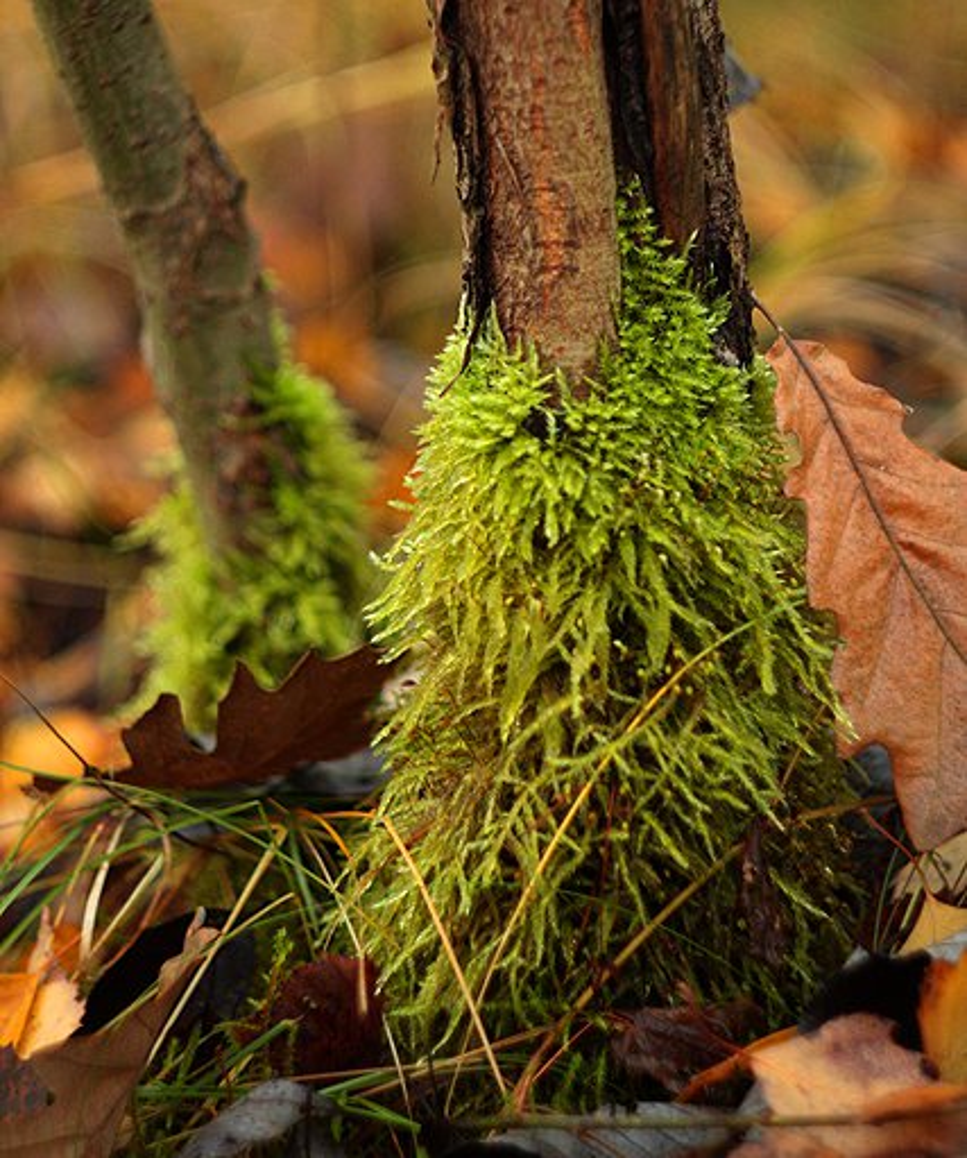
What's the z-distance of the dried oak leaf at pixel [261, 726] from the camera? 47.3 centimeters, roughly.
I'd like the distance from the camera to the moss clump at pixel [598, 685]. It's about 39.2 centimeters away.
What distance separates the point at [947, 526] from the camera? Estimated at 40.1 centimeters.
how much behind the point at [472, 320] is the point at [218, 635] Close to 21.5 centimeters.
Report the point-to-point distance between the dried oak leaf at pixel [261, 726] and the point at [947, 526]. Around 18.5 centimeters.
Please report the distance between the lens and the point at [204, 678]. The depth is 62.6 centimeters.
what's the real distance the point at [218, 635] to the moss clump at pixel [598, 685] Roughly 25.6 centimeters.
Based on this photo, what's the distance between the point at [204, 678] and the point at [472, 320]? Estimated: 25.7 centimeters.
